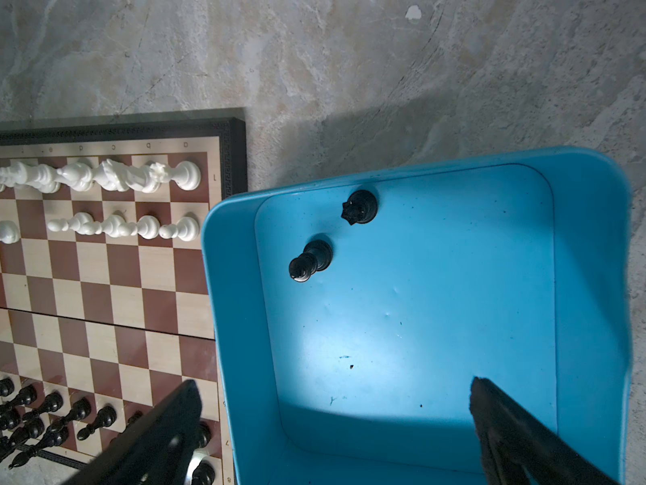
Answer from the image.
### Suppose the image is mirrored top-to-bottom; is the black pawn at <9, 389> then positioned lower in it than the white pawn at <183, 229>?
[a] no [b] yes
[a]

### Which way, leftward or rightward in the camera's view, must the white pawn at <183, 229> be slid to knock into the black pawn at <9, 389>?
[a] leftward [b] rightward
[a]

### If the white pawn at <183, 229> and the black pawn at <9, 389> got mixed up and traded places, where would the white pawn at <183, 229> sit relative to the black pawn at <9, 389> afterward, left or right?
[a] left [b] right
[a]

